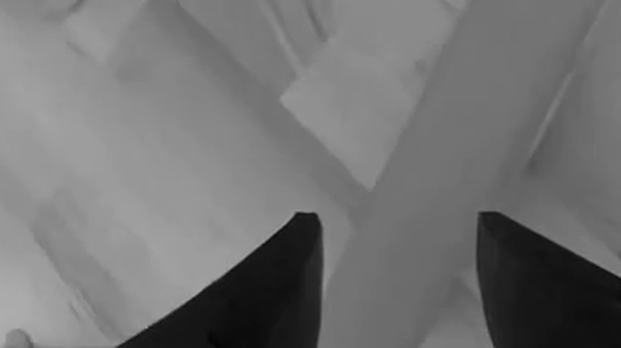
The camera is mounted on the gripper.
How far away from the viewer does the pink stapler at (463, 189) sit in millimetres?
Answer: 148 millimetres
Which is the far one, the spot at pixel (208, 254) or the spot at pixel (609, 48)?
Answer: the spot at pixel (208, 254)
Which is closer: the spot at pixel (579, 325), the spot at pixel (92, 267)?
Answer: the spot at pixel (579, 325)
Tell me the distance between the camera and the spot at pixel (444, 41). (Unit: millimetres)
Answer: 214 millimetres
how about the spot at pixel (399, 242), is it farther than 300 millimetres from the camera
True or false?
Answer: false
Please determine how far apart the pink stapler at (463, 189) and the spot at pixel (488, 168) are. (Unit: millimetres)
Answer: 9 millimetres
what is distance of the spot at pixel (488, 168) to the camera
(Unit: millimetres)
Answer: 147 millimetres
